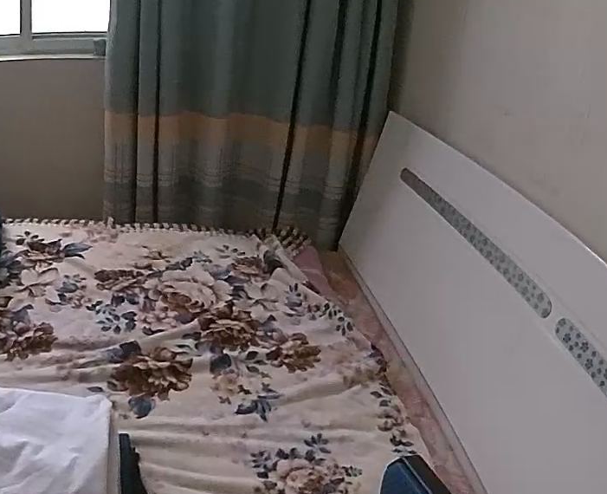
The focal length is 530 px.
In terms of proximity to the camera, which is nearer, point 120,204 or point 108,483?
point 108,483

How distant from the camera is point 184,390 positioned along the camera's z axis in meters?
1.137

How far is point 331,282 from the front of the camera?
177.9 centimetres

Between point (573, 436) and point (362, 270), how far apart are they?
1066 millimetres

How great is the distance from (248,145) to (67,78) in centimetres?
71.7

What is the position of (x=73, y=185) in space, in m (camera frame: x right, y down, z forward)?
(-0.884, -0.258, 1.922)

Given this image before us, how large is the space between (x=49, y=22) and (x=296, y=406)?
1.668 metres

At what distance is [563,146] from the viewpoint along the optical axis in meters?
1.152

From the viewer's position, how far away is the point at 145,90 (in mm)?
1725

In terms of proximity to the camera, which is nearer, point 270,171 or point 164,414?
point 164,414

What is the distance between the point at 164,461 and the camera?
0.956m

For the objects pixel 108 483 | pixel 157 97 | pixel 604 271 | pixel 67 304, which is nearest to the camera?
pixel 108 483

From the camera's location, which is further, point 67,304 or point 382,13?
point 382,13

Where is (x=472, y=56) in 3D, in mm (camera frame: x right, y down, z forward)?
(539, -573, 1493)

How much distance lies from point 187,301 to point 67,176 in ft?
2.810

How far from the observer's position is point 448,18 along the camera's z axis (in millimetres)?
1594

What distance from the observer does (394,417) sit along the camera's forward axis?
4.049 ft

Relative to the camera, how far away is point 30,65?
5.537 ft

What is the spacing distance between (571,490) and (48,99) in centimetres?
200.4

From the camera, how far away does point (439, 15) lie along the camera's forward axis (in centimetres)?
165.0

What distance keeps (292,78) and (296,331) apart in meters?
0.926

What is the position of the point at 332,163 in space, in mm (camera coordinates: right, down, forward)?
(117, -318, 2026)

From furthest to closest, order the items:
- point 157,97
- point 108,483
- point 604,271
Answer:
point 157,97, point 604,271, point 108,483
